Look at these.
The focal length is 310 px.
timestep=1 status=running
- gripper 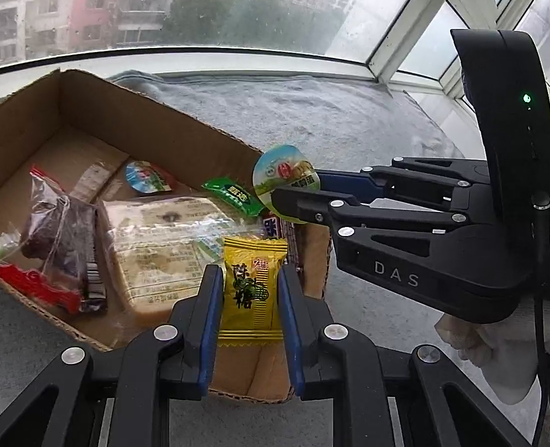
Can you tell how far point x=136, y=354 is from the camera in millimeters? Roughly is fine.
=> 68 millimetres
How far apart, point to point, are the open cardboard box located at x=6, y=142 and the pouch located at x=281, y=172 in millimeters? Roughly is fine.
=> 211 millimetres
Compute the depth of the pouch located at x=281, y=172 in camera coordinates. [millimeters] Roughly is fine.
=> 184 millimetres
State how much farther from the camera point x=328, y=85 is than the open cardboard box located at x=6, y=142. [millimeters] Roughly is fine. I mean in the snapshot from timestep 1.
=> 356 millimetres
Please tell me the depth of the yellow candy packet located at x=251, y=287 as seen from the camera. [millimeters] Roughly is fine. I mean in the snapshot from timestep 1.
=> 121 millimetres
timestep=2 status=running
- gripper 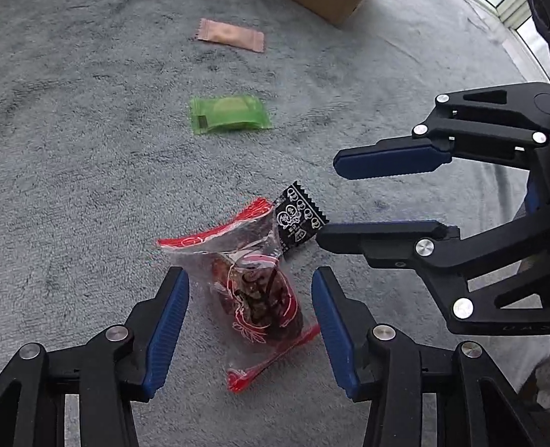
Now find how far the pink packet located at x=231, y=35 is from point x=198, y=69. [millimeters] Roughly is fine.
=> 44 millimetres
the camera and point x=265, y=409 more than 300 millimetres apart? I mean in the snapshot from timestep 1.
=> no
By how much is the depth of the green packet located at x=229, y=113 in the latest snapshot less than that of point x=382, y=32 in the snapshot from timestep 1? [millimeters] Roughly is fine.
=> 411 millimetres
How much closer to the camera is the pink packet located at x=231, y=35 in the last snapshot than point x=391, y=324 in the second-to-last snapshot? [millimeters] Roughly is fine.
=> 87 millimetres
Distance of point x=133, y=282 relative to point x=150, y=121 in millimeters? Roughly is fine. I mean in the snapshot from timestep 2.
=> 86 millimetres
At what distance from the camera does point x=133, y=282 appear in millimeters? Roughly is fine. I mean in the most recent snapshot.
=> 127 millimetres
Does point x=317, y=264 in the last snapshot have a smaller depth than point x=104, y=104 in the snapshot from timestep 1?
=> yes
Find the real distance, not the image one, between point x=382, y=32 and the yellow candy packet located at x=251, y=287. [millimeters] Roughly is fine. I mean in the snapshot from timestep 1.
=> 698 millimetres
